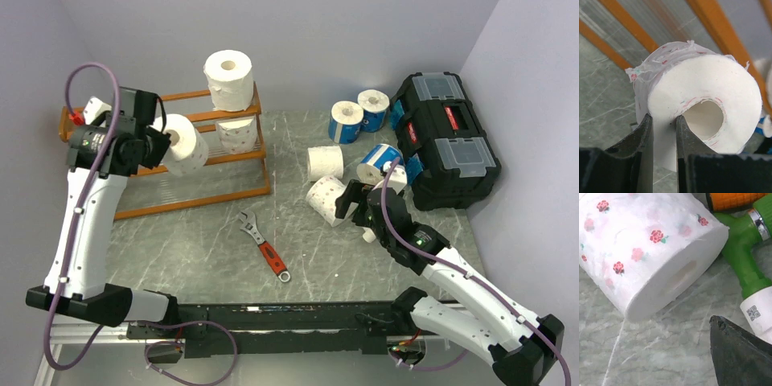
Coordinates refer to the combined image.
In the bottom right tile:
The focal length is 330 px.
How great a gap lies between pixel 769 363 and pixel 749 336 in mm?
25

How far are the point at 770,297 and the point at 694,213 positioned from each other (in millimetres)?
88

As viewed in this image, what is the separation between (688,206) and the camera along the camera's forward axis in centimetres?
24.8

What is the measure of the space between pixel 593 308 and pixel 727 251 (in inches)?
5.82

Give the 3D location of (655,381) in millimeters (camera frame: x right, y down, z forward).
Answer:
(-20, 88, 322)

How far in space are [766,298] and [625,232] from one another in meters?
0.120

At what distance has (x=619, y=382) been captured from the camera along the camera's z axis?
1.076 ft

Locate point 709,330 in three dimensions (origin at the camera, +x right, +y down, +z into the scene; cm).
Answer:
(3.0, 3.7, 31.9)

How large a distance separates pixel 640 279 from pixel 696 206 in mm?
72

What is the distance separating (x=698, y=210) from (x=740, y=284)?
78 mm

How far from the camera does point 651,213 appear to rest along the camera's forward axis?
0.237m

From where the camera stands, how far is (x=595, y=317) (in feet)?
1.121

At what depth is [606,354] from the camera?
0.334m

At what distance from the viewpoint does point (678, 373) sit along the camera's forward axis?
318 millimetres

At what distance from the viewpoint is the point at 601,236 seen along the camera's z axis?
242 millimetres

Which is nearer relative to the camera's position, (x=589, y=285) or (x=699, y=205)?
(x=699, y=205)

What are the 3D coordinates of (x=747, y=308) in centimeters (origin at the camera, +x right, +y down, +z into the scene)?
(5.5, 1.5, 27.6)

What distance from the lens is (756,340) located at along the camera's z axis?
0.379ft

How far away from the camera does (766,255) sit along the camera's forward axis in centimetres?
31.9
